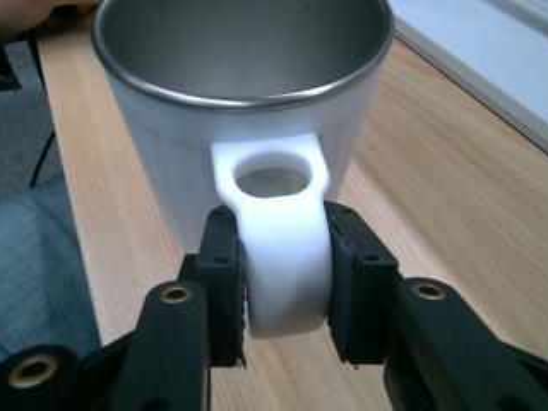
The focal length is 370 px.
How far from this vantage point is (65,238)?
10.82 inches

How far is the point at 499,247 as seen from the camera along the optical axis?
18.2 centimetres

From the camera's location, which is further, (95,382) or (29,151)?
(29,151)

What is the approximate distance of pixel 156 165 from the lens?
10.0 cm

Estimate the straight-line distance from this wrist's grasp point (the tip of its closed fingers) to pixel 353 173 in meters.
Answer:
0.10

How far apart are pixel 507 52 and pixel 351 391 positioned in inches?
9.19

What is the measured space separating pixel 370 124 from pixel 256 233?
172 millimetres

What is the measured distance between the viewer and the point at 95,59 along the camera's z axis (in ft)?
0.85

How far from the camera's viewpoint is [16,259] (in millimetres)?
260

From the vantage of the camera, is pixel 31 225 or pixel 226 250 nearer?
pixel 226 250

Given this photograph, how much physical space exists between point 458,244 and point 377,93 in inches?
4.46

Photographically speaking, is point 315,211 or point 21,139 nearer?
point 315,211

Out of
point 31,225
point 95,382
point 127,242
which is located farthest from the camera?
point 31,225

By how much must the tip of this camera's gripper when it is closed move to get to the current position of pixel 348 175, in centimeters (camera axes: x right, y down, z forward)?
(3.9, -2.3, 9.2)

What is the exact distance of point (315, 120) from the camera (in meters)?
0.09

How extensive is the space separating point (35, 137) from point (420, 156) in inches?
46.00

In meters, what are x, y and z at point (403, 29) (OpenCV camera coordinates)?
(0.092, -0.126, 0.273)

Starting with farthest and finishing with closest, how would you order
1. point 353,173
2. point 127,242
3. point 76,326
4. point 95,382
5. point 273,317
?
point 76,326, point 353,173, point 127,242, point 273,317, point 95,382

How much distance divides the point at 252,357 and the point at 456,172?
146 mm

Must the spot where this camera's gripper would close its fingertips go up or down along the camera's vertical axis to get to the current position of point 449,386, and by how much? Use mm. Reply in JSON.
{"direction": "down", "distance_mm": 18}

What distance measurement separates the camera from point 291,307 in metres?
0.08

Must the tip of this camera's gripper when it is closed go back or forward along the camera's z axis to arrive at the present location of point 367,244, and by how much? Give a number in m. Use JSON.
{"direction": "back", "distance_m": 0.035}

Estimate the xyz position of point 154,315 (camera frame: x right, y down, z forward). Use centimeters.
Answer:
(-2.0, 1.8, 6.0)

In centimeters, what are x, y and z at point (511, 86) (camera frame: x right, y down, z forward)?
(13.9, -7.0, 22.8)

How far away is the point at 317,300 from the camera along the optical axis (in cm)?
8.1

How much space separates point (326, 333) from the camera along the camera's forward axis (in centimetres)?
15.4
